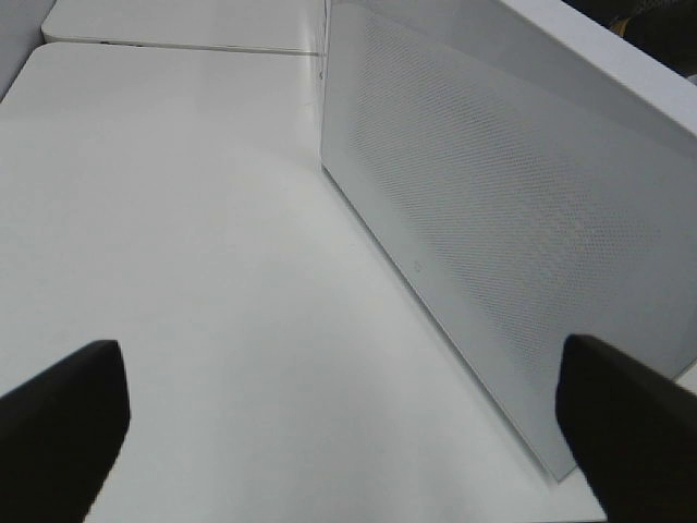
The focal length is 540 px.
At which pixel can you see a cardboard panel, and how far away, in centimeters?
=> I can't find the cardboard panel in this picture.
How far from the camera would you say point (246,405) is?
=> Point (246,405) is at a depth of 36.7 cm.
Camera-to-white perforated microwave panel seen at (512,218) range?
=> The estimated depth of the white perforated microwave panel seen at (512,218) from the camera is 29.4 cm.
